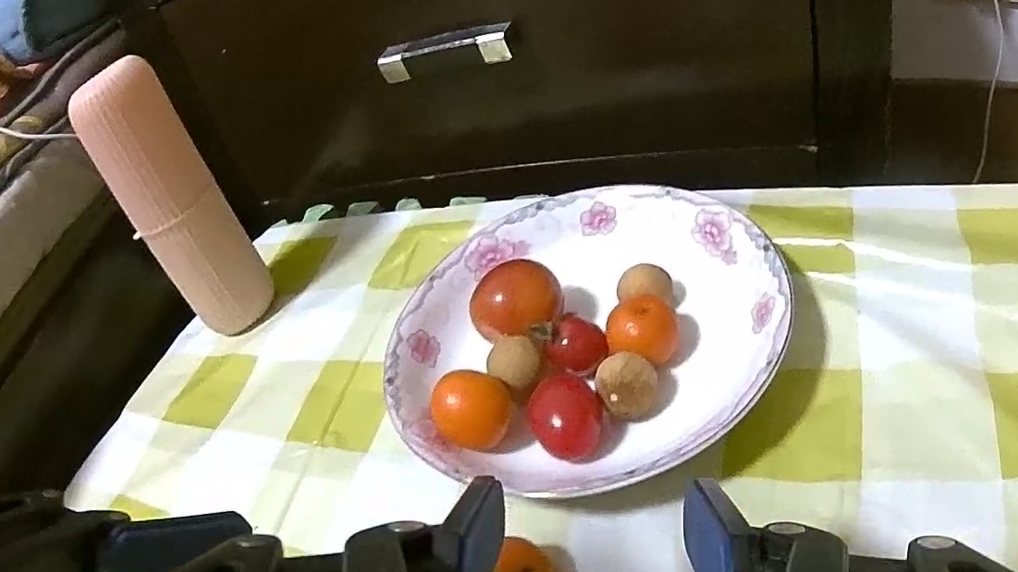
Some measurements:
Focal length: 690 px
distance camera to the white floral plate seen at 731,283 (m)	0.316
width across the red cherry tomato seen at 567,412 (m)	0.030
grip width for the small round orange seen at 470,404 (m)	0.034
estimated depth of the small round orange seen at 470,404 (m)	0.276
